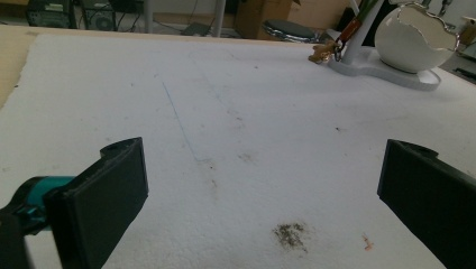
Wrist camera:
From the image, the width of the white bowl is estimated at 5.0 in.
The distance from the camera to the white bowl comes out to 16.1 in.
